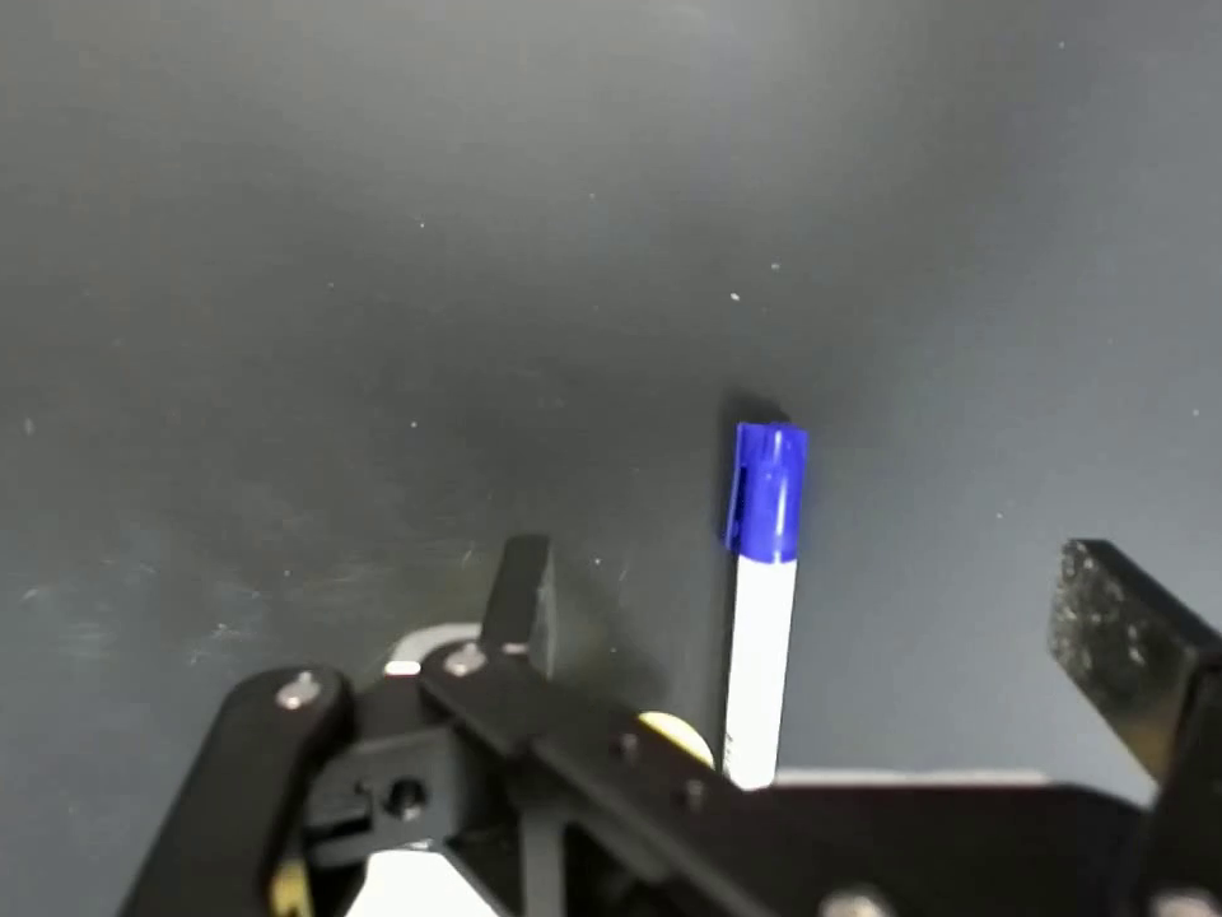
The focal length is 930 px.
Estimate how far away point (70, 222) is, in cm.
24.8
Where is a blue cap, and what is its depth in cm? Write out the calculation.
Position in the image: (766, 473)
Opposite edges: (759, 560), (772, 423)
Apparent size = sqrt((772 - 759)**2 + (560 - 423)**2) = 138 px
Real size ~ 3.9 cm
Depth = focal length * real size / apparent size = 930 * 3.9 / 138 = 26.3 cm
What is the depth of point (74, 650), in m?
0.286
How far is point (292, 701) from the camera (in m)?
0.105
